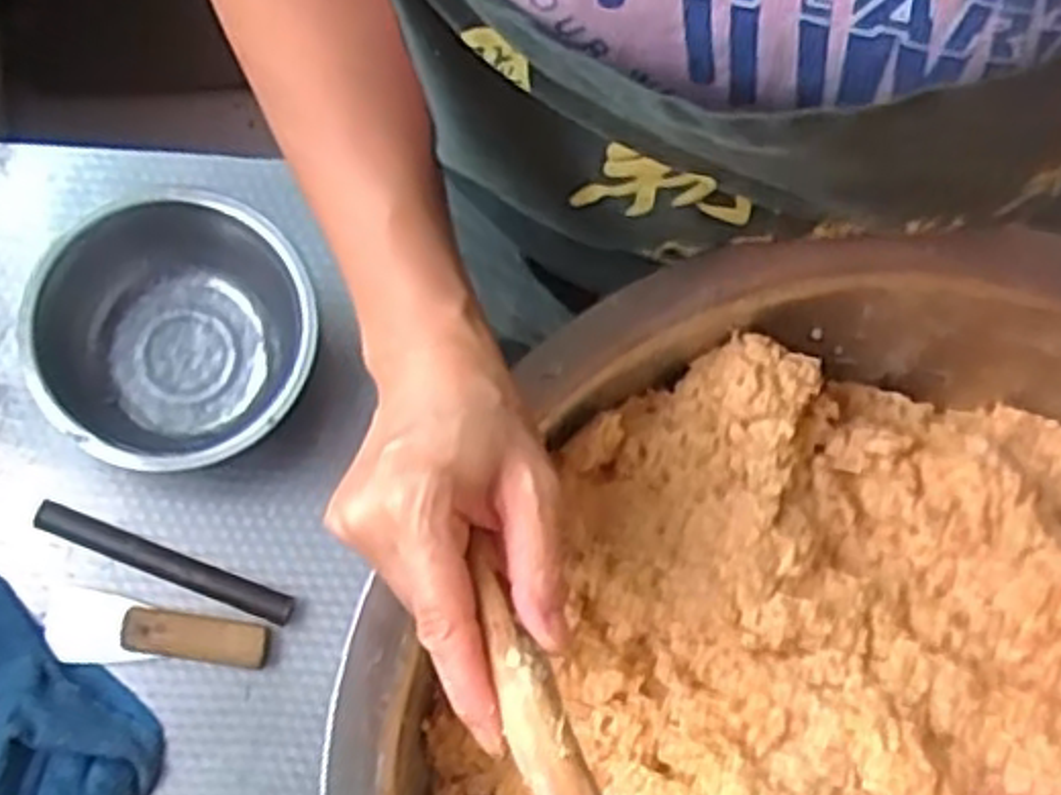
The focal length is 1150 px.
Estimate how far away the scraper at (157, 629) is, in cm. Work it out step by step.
Edge pixels: (43, 620), (268, 661)
Actual size ≈ 15.1 cm
Size in pixels = √((268 - 43)² + (661 - 620)²) = 229 px
Depth = focal length · actual size / size in pixels = 1150 · 15.1 / 229 = 75.8 cm
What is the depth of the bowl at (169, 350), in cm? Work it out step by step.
Edge pixels: (20, 333), (319, 333)
Actual size ≈ 20.2 cm
Size in pixels = 319 - 20 = 299 px
Depth = focal length · actual size / size in pixels = 1150 · 20.2 / 299 = 77.7 cm
